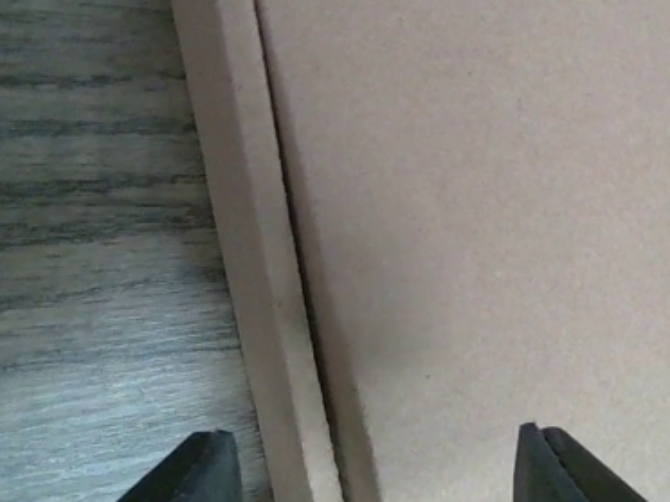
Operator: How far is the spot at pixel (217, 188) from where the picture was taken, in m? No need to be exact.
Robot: Somewhere near 0.13 metres.
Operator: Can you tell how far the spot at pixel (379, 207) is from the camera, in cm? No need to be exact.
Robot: The camera is 12 centimetres from the spot at pixel (379, 207).
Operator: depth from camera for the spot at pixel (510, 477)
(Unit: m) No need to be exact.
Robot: Estimated at 0.13 metres.
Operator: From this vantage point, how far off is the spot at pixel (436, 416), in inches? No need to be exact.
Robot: Approximately 5 inches.
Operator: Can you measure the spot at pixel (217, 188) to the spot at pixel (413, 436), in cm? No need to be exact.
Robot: The distance is about 6 centimetres.
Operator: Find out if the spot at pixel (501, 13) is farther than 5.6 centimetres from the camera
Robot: Yes
